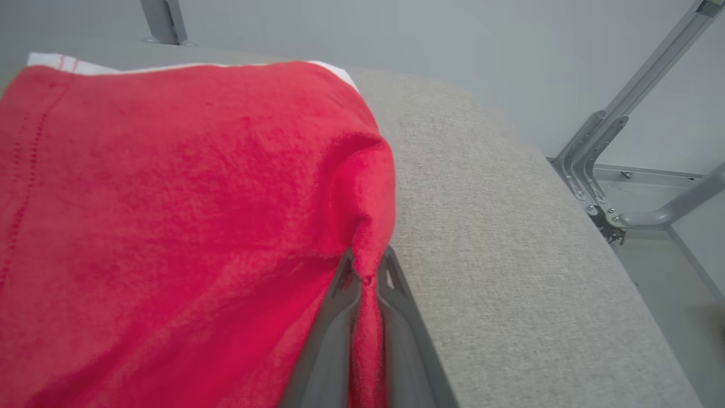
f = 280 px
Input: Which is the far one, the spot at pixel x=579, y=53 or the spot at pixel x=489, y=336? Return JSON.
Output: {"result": "spot at pixel x=579, y=53"}
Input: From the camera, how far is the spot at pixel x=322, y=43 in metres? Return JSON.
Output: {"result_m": 0.545}
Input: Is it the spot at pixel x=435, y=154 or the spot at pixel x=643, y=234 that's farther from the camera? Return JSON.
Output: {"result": "spot at pixel x=643, y=234"}
